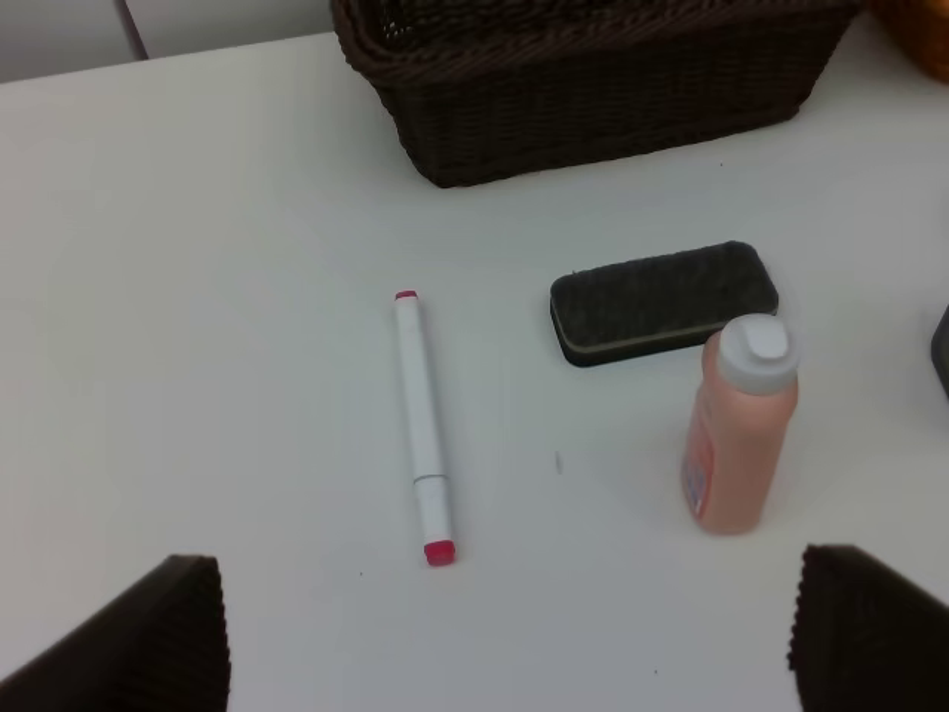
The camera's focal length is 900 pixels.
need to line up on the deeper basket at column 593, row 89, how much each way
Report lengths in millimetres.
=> 60mm right, 19mm up
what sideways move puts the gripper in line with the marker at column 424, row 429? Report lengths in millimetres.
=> 28mm left
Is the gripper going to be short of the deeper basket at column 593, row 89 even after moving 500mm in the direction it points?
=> No
